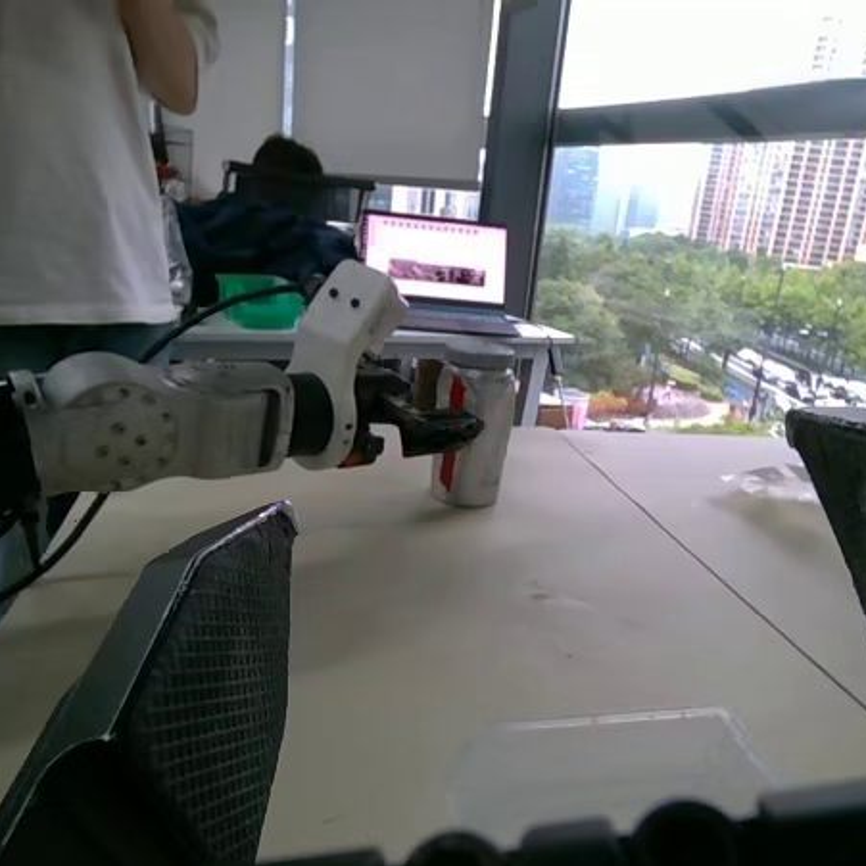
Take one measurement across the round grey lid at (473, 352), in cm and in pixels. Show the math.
Physical size ≈ 4.6 cm
Edges: (446, 349), (512, 357)
Apparent size = √((512 - 446)² + (357 - 349)²) = 66 px
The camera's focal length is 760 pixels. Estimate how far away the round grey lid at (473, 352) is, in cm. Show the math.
Depth = focal length · physical size / apparent size = 760 · 4.6 / 66 = 53.0 cm
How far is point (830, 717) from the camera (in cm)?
34.9
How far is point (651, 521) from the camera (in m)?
0.57
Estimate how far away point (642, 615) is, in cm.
42.6
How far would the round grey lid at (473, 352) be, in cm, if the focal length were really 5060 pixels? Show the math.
Depth = focal length · physical size / apparent size = 5060 · 4.6 / 66 = 352.7 cm
